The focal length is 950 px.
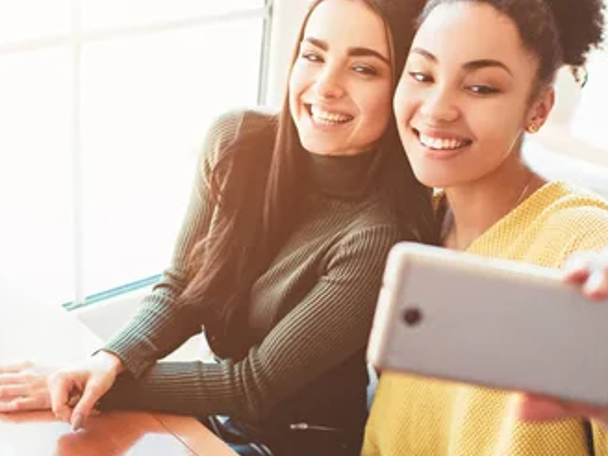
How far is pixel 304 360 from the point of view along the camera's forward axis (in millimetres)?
1208

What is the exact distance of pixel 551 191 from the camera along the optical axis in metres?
1.14

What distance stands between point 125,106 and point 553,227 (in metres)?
0.99

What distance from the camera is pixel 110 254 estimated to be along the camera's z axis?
77.5 inches

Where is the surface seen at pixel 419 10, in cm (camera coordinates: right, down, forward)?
(15, -28, 122)

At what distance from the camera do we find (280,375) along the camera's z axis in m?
1.21

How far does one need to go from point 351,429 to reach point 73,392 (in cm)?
41

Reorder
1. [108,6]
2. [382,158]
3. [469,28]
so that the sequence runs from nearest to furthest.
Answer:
1. [469,28]
2. [382,158]
3. [108,6]

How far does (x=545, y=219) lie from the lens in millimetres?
1106

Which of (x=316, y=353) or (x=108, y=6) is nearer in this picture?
(x=316, y=353)

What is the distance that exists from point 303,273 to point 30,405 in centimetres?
38

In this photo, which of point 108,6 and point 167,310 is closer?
point 167,310

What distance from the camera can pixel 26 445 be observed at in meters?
1.07

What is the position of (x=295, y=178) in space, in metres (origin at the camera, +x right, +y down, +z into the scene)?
(-0.01, -0.07, 1.33)

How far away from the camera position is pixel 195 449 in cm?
109

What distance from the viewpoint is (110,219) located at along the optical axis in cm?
195

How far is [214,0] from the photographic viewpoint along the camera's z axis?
1843mm

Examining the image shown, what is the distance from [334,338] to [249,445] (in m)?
0.25

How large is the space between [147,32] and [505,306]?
1293mm

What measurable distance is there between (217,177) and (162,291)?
7.5 inches

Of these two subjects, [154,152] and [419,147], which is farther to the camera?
[154,152]

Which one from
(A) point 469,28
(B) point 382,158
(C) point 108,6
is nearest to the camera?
(A) point 469,28

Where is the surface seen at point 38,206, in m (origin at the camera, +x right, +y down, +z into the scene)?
(-0.50, -0.04, 1.81)
